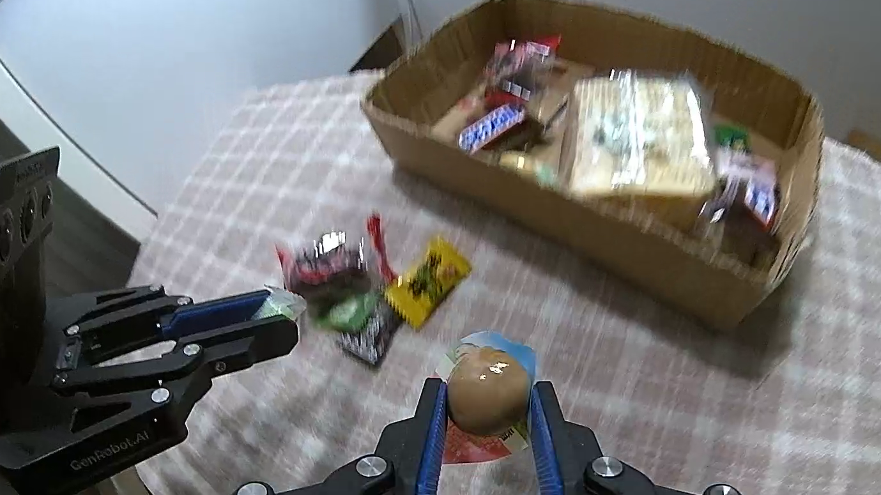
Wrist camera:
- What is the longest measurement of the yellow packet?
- 1.9 in
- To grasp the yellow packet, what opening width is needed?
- 1.0 in
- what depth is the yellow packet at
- 8.5 in
